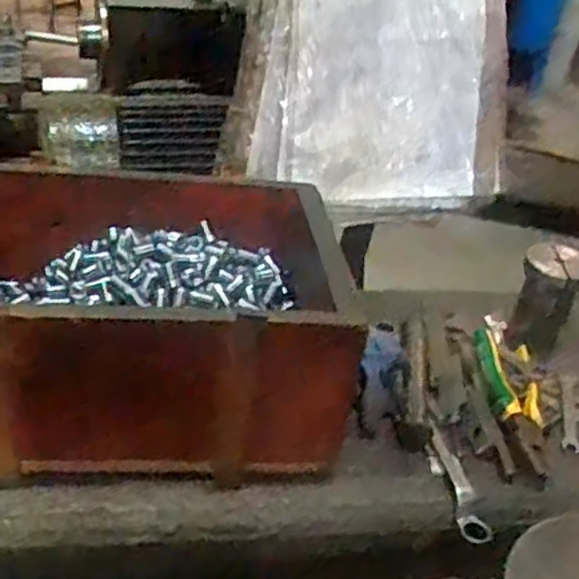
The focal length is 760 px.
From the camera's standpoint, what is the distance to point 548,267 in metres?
0.814

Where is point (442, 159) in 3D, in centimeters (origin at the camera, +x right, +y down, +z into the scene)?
(16.9, -14.5, 84.6)

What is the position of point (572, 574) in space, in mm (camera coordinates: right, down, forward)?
(209, 210, 575)

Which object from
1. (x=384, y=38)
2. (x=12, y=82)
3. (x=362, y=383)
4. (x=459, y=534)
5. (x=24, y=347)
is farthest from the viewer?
(x=12, y=82)

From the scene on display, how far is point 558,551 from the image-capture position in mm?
588

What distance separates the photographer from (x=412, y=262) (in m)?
1.471

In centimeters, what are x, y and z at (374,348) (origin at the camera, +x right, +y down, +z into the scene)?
(8.0, 5.6, 72.3)

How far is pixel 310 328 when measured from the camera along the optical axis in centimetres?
55.7

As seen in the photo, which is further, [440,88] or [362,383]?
[440,88]

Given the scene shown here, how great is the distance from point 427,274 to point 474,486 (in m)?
0.841

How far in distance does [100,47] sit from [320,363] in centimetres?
77.9

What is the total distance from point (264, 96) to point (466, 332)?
32.9cm

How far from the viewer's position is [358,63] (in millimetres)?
784

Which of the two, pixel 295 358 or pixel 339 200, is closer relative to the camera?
pixel 295 358

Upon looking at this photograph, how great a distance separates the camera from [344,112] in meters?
0.801

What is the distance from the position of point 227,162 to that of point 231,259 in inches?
5.10

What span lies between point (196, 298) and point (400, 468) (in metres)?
0.236

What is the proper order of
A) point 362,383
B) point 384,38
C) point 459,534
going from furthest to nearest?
point 384,38 → point 362,383 → point 459,534

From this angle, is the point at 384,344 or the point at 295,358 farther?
the point at 384,344

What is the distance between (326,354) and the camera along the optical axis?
571 mm

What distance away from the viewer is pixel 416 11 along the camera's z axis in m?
0.777

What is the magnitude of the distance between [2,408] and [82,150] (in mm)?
391

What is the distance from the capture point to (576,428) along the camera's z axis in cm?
75.9
